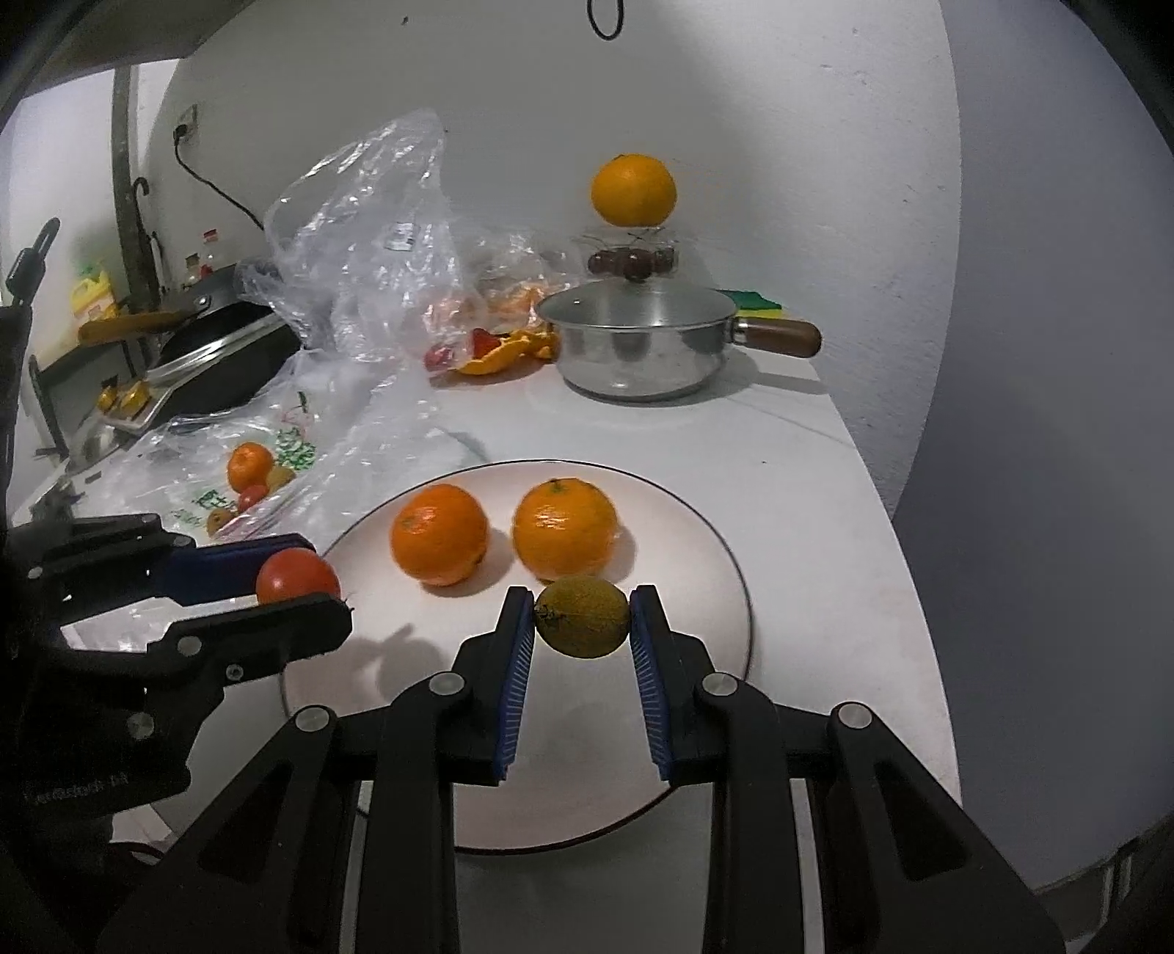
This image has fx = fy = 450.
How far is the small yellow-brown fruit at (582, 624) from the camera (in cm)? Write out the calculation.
Real size: about 2.2 cm
Edge pixels: (582, 575), (582, 658)
Size in pixels = 658 - 575 = 83 px
Depth = focal length * real size / size in pixels = 450 * 2.2 / 83 = 11.9 cm
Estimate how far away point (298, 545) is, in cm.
12.7
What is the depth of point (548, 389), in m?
0.38
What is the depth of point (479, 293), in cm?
42.2
